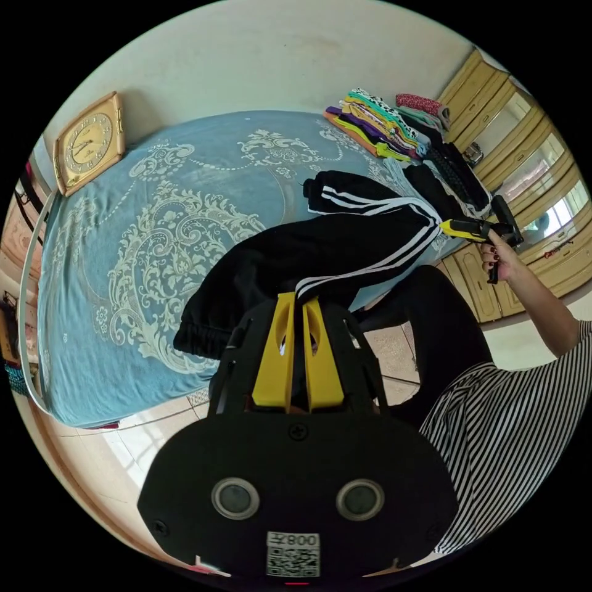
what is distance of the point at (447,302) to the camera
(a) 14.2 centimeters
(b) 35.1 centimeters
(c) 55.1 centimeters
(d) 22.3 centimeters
(b) 35.1 centimeters
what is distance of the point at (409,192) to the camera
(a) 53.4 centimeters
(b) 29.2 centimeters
(a) 53.4 centimeters
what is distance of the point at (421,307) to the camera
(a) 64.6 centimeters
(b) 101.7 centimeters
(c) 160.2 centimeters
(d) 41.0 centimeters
(d) 41.0 centimeters
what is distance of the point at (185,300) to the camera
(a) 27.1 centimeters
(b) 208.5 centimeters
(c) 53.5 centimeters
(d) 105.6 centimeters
(a) 27.1 centimeters
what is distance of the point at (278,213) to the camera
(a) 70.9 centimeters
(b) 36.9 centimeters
(b) 36.9 centimeters
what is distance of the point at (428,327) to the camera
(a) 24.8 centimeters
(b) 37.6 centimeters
(b) 37.6 centimeters
